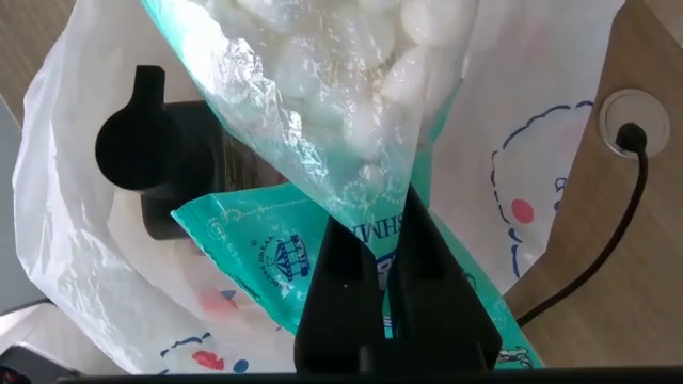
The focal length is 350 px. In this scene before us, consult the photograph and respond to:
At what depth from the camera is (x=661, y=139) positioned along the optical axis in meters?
0.301

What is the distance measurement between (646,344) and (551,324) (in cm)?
8.1

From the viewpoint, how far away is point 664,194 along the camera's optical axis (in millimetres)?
299

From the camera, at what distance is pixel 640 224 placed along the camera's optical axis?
0.959ft

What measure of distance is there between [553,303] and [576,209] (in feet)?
0.265

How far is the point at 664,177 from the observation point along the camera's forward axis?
11.85 inches

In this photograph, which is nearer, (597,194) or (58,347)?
(597,194)

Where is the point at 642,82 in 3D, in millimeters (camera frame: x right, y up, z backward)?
(260, 93, -295)

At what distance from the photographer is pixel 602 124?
30.3 cm

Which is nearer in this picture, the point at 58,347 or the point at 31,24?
the point at 31,24

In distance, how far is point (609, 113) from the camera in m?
0.305

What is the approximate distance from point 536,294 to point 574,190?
0.312 ft

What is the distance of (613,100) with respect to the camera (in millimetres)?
304

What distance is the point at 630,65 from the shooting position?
0.970 ft

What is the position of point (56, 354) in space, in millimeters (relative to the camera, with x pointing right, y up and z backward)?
(-597, -344, -725)

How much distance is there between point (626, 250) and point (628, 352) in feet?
0.266

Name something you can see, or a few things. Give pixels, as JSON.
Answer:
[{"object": "teal-topped pack", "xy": [267, 256]}, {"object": "cotton-ball packet", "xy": [332, 96]}, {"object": "dark bottle", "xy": [140, 149]}]
